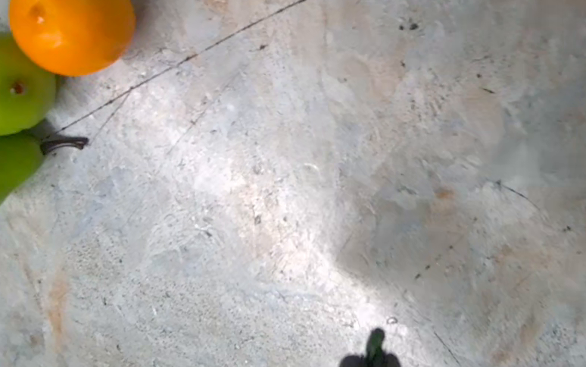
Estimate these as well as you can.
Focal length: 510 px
What distance is the spot at pixel (35,96) from the camera at? Give it in cm. Answer in a sentence.
The camera is 17.1 centimeters from the spot at pixel (35,96).
Tell me how far into the scene the spot at pixel (74,6) sits, measured from the camera. Give it in cm. Tell me briefly.
About 14.5 centimeters.
For this image, is the spot at pixel (179,85) less than 30 centimeters away from the camera? Yes or no?
yes
How much distance lies between the spot at pixel (278,184) and the spot at pixel (179,85), point to point? Give it in cm. Tell me briefly.
approx 4.5 centimeters
Length of the straight line joining the spot at pixel (202,177) and the spot at pixel (35,96)? Give it in cm. Tell me briefly.
Approximately 5.7 centimeters.
At what distance from the camera does the spot at pixel (114,174) appear? Give it in cm. Tell me briefly.
About 18.9 centimeters from the camera.
